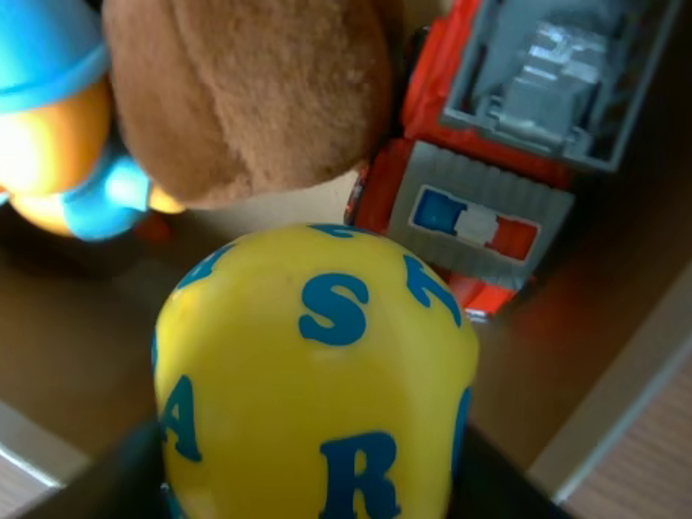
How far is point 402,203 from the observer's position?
0.404 ft

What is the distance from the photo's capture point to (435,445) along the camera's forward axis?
7.0 cm

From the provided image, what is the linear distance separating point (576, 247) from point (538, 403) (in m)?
0.052

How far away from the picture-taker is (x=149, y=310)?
20.4 centimetres

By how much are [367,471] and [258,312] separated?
1.01 inches

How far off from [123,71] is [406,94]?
7.0 cm

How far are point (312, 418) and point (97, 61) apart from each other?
9.2cm

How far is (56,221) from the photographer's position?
0.132 meters

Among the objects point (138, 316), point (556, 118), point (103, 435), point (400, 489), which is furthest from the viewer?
point (138, 316)

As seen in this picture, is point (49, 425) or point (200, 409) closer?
point (200, 409)

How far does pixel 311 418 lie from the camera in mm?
65

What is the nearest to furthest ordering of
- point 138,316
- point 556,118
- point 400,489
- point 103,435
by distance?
point 400,489
point 556,118
point 103,435
point 138,316

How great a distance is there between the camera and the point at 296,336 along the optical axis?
6.7 centimetres

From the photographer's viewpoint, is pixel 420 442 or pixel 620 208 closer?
pixel 420 442

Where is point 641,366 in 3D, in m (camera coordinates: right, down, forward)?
(0.055, 0.020, 0.097)

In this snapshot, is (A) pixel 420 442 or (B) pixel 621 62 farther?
(B) pixel 621 62

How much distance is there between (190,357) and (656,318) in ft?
0.283

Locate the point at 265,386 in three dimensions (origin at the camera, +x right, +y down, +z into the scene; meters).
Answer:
(-0.011, 0.017, 0.066)

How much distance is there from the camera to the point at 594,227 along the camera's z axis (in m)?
0.143

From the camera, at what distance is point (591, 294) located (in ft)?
0.407

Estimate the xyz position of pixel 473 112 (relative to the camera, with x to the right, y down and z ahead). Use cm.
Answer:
(2.7, -3.2, 10.8)

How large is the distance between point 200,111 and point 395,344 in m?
0.071

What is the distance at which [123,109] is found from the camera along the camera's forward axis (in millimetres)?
110
